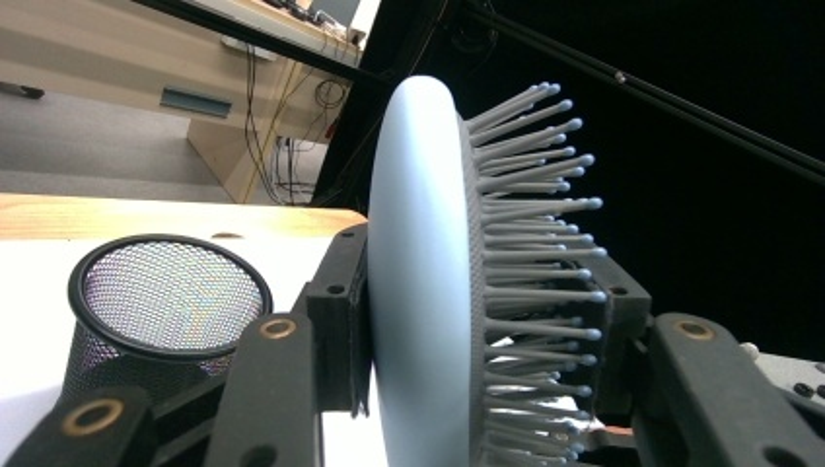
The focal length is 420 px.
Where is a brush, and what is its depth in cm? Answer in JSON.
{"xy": [483, 339], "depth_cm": 7.6}
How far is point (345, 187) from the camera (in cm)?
151.0
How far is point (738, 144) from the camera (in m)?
0.912
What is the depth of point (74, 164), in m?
1.412
